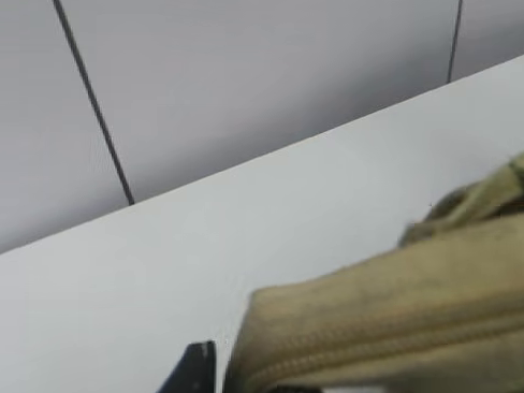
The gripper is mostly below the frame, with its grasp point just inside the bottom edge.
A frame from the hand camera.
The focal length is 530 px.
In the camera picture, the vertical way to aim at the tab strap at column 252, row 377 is up.
